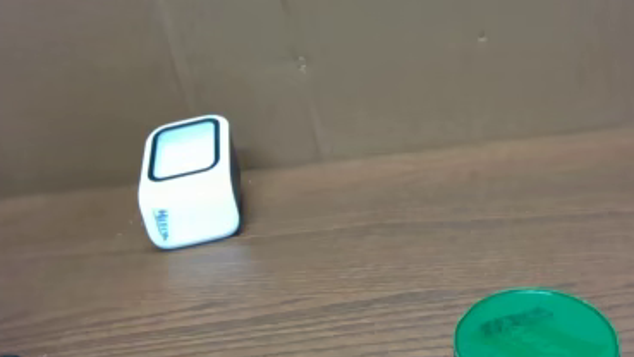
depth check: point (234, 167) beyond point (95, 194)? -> Nope.
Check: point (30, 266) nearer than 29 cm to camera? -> Nope.
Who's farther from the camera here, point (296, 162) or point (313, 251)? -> point (296, 162)
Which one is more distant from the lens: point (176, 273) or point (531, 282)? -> point (176, 273)
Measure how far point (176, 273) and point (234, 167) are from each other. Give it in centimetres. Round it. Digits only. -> 13
